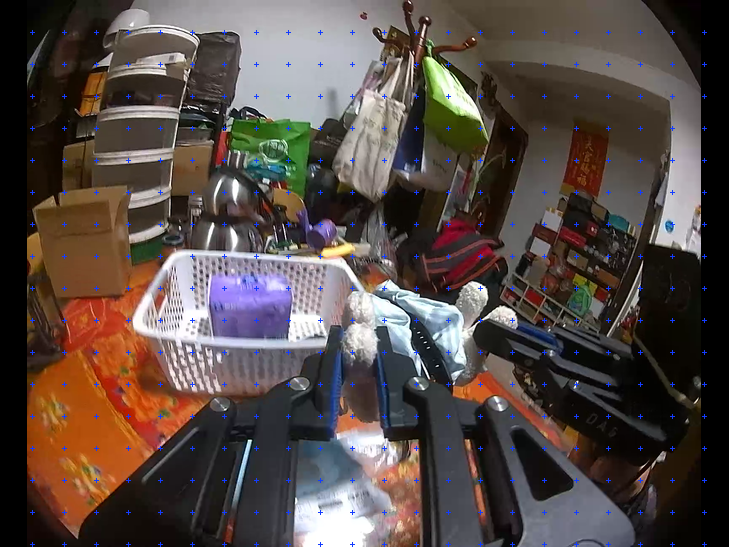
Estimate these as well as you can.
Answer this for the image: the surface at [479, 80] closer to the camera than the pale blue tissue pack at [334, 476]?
nope

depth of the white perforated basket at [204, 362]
around 23.1 cm

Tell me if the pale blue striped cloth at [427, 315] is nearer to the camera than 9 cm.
nope

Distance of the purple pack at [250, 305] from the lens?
around 32.6 cm

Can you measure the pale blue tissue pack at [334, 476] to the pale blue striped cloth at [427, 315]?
around 20.8 cm

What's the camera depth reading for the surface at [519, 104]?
around 215.3 cm

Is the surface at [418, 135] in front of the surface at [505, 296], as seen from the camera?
yep

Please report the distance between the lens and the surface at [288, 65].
around 110.3 cm

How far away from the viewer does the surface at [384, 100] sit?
around 80.0 cm

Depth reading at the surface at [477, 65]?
around 164.0 cm

